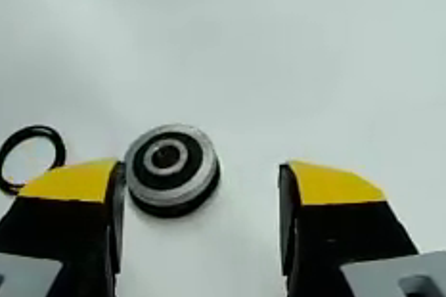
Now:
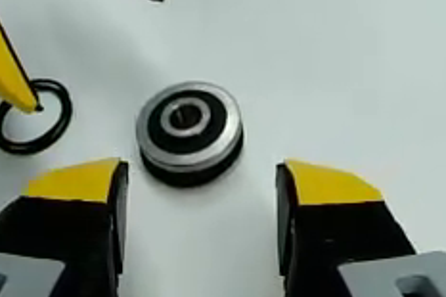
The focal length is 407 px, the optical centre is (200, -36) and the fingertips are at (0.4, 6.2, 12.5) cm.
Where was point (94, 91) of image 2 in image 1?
[87, 127]
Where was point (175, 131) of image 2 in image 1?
[157, 170]
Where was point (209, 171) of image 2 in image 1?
[190, 203]
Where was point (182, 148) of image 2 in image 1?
[164, 185]
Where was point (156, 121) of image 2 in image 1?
[139, 162]
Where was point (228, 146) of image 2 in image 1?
[206, 180]
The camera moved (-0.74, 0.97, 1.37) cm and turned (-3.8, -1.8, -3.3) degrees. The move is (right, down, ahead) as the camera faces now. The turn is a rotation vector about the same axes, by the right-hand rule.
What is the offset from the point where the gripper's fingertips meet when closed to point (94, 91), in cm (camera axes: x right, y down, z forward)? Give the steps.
Match in image 1: (87, 127)
Lens distortion: too large to triangulate
Estimated depth ~ 19.4 cm
Right of the camera ~ -5.4 cm
Down from the camera ~ 6.4 cm
From the fingertips = (right, down, depth) - fingertips = (-5.4, 6.4, 19.4) - (0.4, 6.2, 12.5) = (-5.8, 0.2, 6.9) cm
Between the fingers? no
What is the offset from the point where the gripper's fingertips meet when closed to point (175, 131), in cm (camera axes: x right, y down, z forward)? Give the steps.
Match in image 1: (157, 170)
Lens distortion: too large to triangulate
Estimated depth ~ 14.4 cm
Right of the camera ~ -1.0 cm
Down from the camera ~ 6.3 cm
From the fingertips = (right, down, depth) - fingertips = (-1.0, 6.3, 14.4) - (0.4, 6.2, 12.5) = (-1.4, 0.1, 1.9) cm
Between the fingers? no
